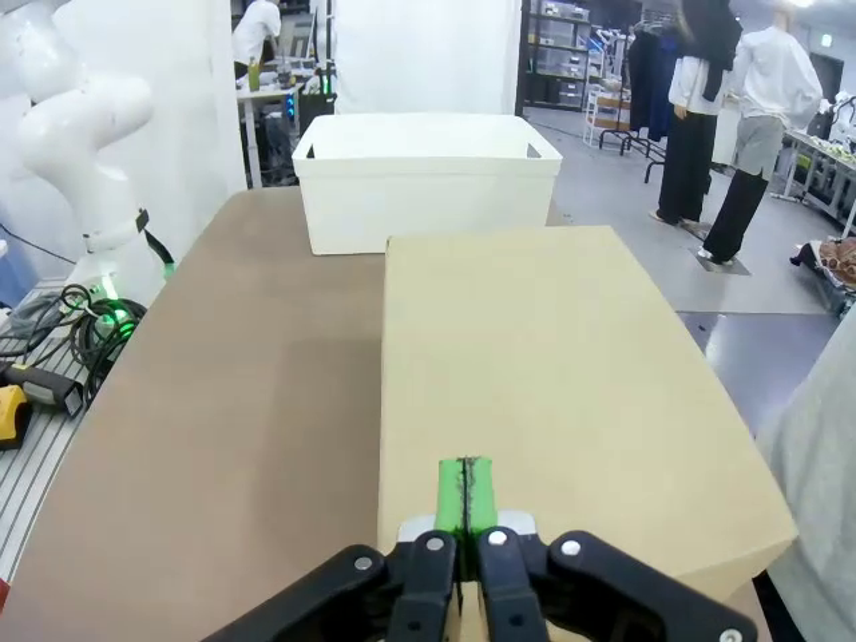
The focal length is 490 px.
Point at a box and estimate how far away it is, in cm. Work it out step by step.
Pixel: (381, 174)
Edges: (301, 186), (555, 175)
Size in pixels = sqrt((555 - 301)^2 + (186 - 175)^2) = 254 px
Physical size ≈ 32.8 cm
Depth = focal length * physical size / size in pixels = 490 * 32.8 / 254 = 63.3 cm
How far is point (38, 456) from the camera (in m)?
0.466
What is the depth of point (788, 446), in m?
0.354
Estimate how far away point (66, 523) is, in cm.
30.0
